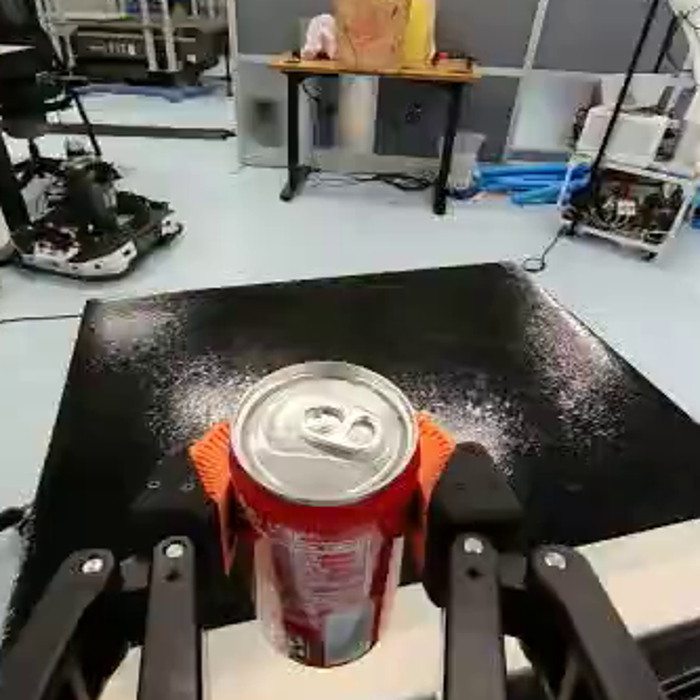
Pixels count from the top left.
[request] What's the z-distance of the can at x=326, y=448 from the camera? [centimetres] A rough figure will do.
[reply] 14 centimetres
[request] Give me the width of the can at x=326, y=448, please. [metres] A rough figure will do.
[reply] 0.05 metres
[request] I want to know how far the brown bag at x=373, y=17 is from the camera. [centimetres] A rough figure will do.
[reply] 228 centimetres
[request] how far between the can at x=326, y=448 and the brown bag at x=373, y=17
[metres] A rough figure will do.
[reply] 2.62 metres
